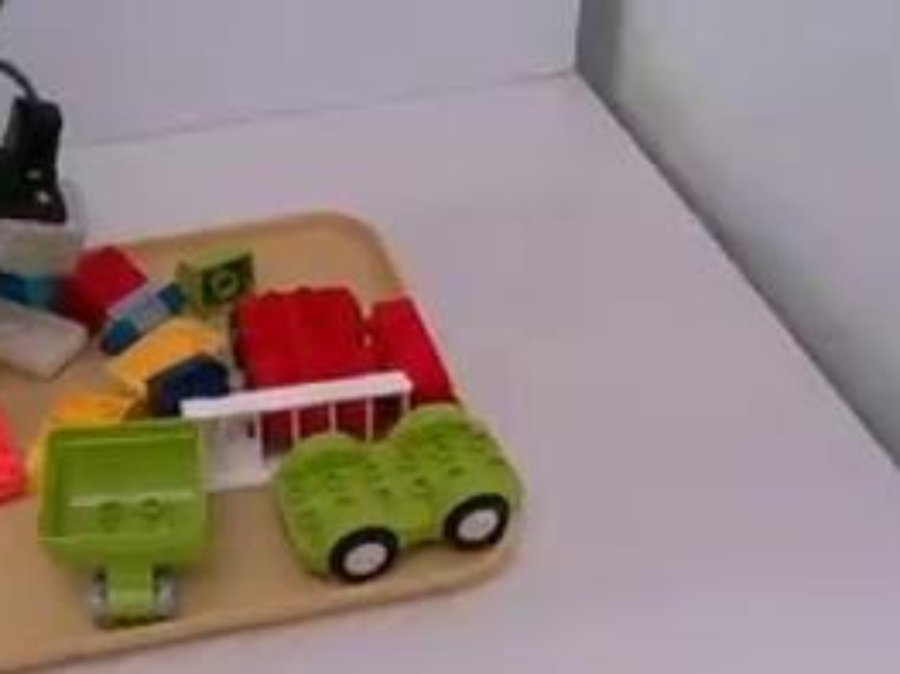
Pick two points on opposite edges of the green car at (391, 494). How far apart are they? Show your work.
Real span ≈ 9.3 cm
Edge pixels: (287, 523), (507, 462)
Span in the image = √((507 − 287)² + (523 − 462)²) = 228 px
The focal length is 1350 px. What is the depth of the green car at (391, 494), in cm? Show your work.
Distance from the camera = focal length × real span ÷ span in the image = 1350 × 9.3 ÷ 228 = 55.1 cm
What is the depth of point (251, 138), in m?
0.810
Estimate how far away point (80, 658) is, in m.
0.518
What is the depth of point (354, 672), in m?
0.511
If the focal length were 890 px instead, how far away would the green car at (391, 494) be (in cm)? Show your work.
Distance from the camera = focal length × real span ÷ span in the image = 890 × 9.3 ÷ 228 = 36.3 cm
